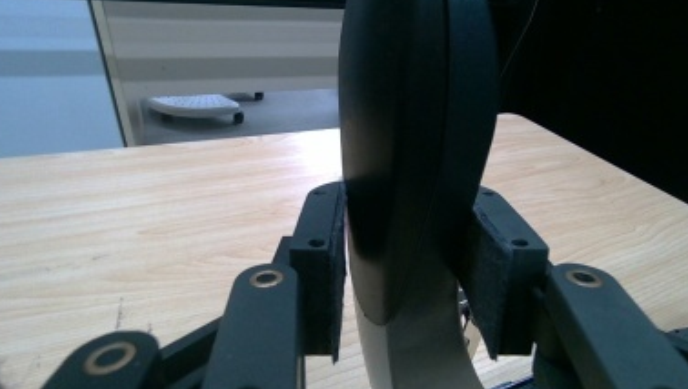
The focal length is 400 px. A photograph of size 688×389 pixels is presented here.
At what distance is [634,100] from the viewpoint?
1171 mm

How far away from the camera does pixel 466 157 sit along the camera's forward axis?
3.09 inches

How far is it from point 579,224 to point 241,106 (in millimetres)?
1946

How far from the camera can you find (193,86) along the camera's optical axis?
1.445 meters

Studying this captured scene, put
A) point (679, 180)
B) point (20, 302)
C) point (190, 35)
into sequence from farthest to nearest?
point (190, 35) > point (679, 180) > point (20, 302)

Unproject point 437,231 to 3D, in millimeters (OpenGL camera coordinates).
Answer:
(20, -8, -84)

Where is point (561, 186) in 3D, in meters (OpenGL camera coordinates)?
(0.290, 0.011, -0.513)

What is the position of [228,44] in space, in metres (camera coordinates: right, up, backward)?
(-0.411, 0.536, -1.420)

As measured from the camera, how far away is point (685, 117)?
3.431ft

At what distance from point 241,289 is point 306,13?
62.49 inches

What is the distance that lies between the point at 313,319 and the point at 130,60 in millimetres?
1469

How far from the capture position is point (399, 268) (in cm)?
8.6

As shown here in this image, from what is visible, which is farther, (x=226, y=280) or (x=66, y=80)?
(x=66, y=80)

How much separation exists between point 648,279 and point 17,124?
5.064 ft

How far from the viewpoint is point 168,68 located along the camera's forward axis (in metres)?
1.369

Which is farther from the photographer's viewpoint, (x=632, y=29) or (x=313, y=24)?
(x=313, y=24)

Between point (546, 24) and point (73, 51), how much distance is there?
58.86 inches

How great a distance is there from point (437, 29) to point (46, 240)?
402 millimetres

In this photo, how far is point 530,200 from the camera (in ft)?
1.566

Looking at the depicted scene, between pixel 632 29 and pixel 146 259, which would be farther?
pixel 632 29

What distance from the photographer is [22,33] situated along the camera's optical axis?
1.100 metres

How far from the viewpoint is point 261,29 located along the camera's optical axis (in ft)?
4.740

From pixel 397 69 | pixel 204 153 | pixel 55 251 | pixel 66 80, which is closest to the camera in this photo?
pixel 397 69
